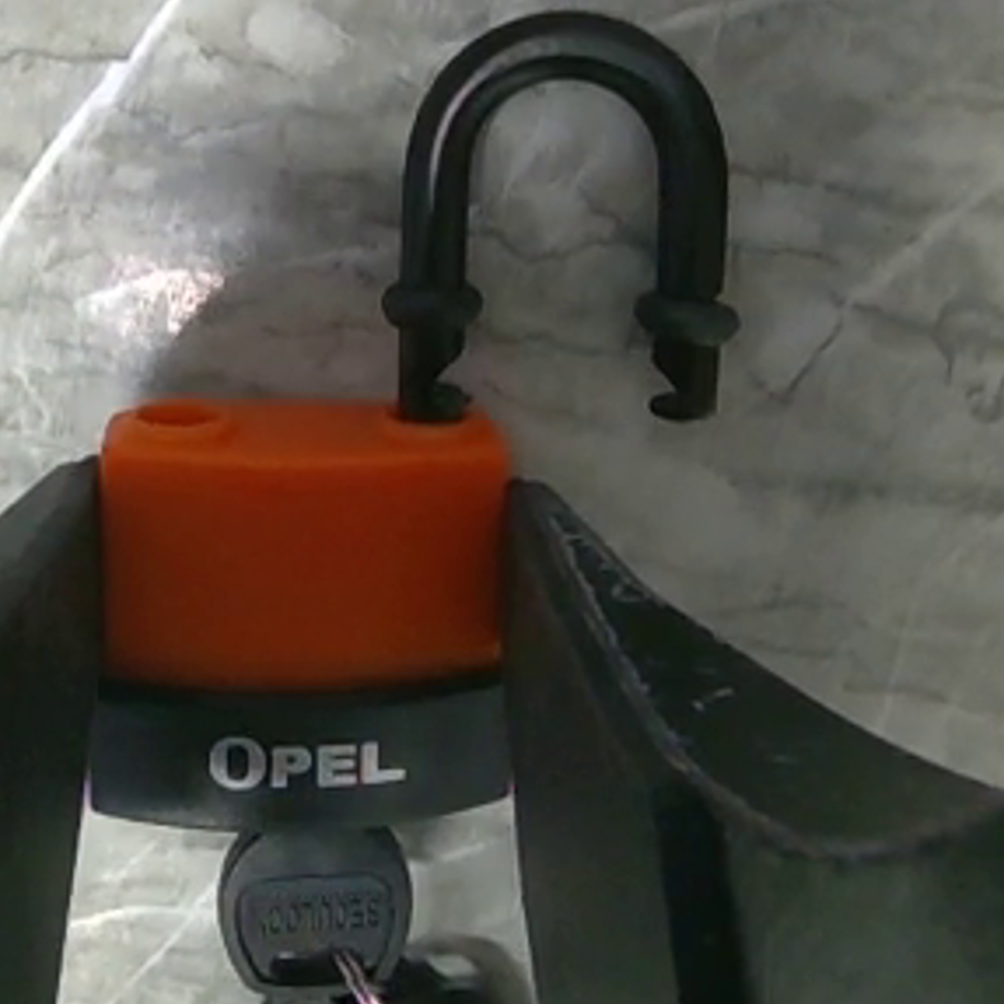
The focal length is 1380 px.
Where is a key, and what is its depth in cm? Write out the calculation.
Location: (302, 897)
Endpoints: (222, 913), (407, 913)
Apparent span = 407 - 222 = 185 px
Physical span ≈ 2.2 cm
Distance = focal length × physical span / apparent span = 1380 × 2.2 / 185 = 16.4 cm
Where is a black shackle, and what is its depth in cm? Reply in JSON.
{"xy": [582, 47], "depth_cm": 13.2}
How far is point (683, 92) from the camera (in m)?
0.131
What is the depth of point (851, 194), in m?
0.136
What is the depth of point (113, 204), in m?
0.150
